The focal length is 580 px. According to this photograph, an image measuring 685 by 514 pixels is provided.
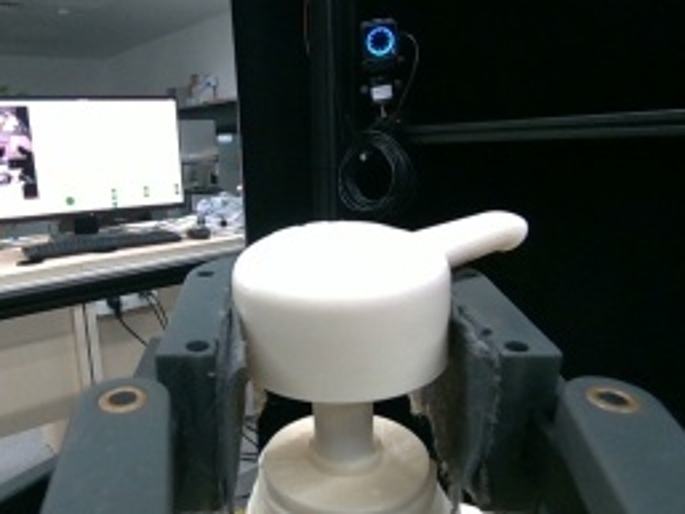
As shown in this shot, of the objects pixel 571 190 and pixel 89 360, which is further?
pixel 89 360

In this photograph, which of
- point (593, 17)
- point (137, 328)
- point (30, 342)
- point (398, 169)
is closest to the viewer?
point (593, 17)

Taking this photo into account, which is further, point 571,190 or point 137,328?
point 137,328

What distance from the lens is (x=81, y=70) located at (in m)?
6.08

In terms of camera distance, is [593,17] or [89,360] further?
[89,360]

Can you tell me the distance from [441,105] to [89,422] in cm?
116.4

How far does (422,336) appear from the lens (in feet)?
0.28

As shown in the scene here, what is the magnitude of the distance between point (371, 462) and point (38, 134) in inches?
70.83

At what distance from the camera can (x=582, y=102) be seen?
3.228 feet

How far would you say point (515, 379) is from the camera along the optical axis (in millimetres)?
79

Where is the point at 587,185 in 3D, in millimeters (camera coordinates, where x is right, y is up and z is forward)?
(405, 119, 1008)

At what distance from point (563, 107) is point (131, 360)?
1231mm

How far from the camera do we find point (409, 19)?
3.858ft

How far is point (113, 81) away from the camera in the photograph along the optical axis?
252.98 inches

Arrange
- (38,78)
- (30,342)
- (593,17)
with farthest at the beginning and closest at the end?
(38,78) > (30,342) > (593,17)

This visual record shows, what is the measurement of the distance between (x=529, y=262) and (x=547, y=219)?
8.6cm

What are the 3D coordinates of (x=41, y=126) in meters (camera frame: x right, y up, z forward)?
(-0.878, 0.382, 1.611)

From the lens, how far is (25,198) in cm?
160.8

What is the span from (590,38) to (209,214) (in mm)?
1286

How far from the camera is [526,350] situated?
8.2cm

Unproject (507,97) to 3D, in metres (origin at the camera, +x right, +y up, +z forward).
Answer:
(0.293, 0.286, 1.071)

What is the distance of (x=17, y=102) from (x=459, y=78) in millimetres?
1234

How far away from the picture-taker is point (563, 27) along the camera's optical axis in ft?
3.24
